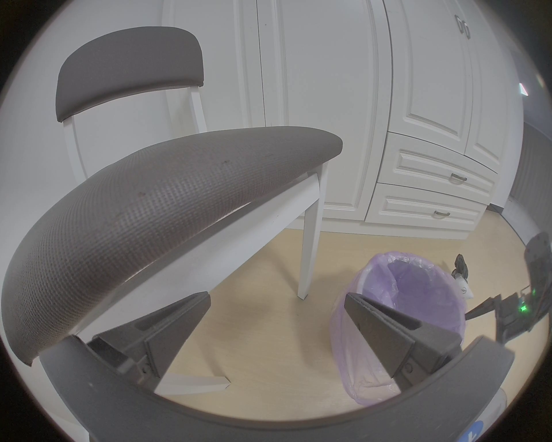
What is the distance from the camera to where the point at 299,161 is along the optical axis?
0.336ft

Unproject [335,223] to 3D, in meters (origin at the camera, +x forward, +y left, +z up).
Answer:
(0.630, -0.267, -0.009)

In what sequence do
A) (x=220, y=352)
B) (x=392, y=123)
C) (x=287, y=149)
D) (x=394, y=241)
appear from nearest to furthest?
(x=287, y=149) → (x=220, y=352) → (x=392, y=123) → (x=394, y=241)

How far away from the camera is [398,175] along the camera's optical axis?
1.420 ft

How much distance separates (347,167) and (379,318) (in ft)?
1.695

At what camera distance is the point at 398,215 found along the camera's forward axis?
1.728ft

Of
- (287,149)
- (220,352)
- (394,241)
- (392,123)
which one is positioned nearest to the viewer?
(287,149)

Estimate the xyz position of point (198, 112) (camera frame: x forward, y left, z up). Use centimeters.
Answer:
(33.2, 21.6, 30.6)

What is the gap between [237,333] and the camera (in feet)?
1.147

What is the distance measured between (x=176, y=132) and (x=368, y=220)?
897mm

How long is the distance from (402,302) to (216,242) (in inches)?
15.26

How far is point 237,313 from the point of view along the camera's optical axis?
15.68 inches

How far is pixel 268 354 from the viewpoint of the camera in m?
0.302

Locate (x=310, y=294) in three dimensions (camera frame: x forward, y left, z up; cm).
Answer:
(43.9, -11.1, -23.3)

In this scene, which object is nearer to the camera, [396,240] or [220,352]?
[220,352]

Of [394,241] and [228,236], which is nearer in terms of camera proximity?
[228,236]

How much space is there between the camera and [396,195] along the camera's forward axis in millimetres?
478

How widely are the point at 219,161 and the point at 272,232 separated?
0.097m

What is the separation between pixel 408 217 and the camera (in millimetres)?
519

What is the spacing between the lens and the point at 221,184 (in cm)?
6.1

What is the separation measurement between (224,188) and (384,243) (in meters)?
0.736

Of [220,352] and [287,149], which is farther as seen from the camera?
[220,352]

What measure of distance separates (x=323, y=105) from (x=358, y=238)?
1.804ft
